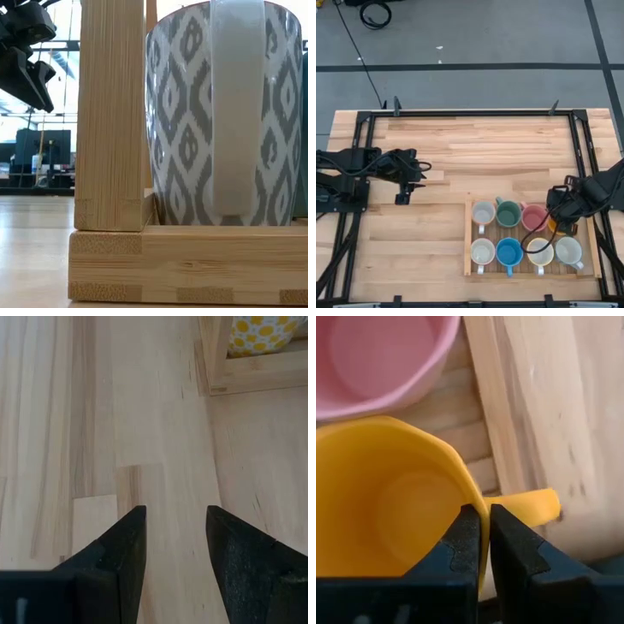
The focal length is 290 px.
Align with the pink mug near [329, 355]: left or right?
The lateral correction needed for the pink mug near [329, 355] is to the left.
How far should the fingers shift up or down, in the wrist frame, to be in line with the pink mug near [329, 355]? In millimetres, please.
In the gripper frame, the vertical correction needed to align with the pink mug near [329, 355] is 59 millimetres up.
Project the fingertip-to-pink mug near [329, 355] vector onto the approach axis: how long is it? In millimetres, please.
Only counting the approach direction, the pink mug near [329, 355] is forward of the fingertip plane by 96 millimetres.
